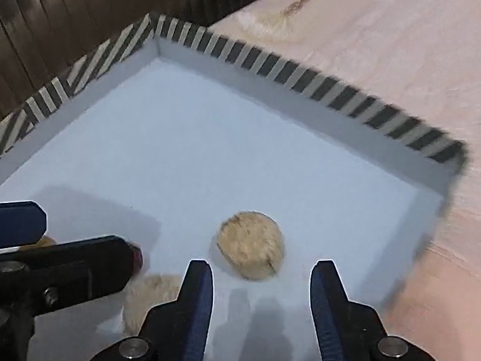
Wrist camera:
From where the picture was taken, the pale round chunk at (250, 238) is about 0.16 m away.
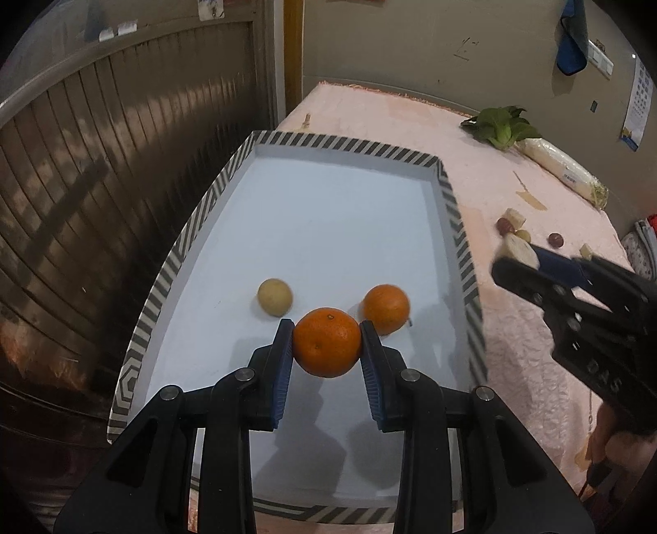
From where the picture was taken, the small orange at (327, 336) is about 0.11 m away.
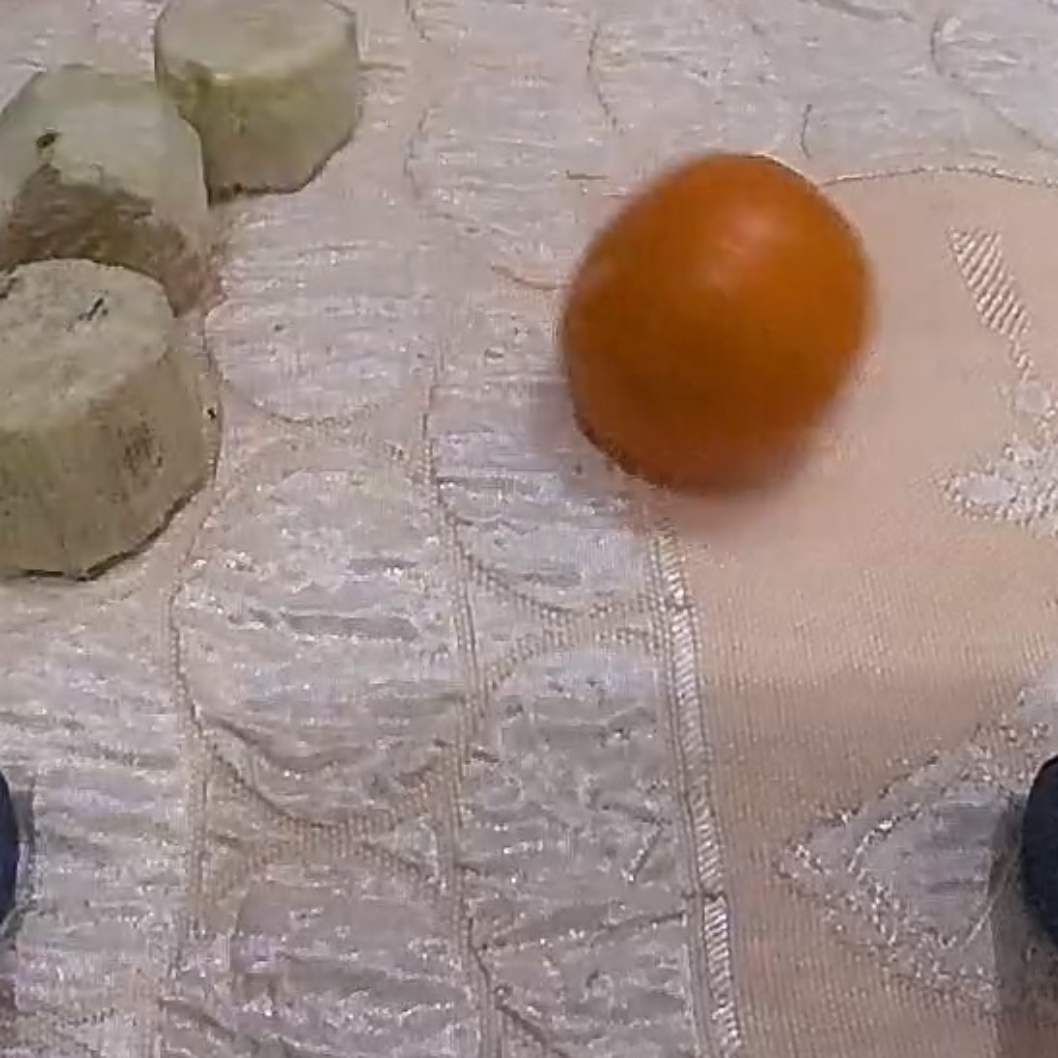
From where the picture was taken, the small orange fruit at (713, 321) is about 0.11 m away.
